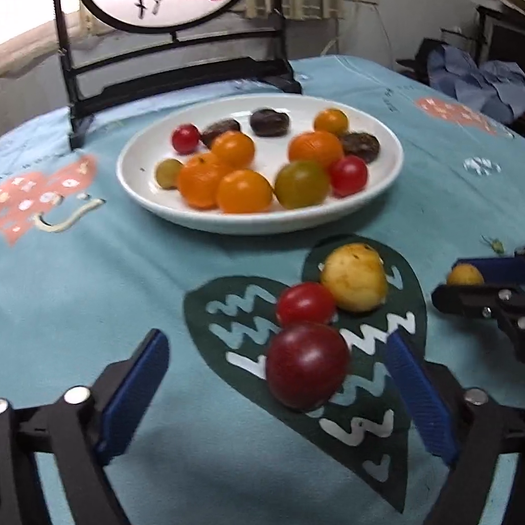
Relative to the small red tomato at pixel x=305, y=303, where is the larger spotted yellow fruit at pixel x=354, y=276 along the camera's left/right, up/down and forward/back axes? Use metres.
right by 0.026m, up by 0.013m, forward by 0.004m
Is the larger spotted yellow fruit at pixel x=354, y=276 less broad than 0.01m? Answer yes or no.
no
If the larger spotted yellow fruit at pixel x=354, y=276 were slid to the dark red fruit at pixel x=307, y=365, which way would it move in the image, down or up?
down
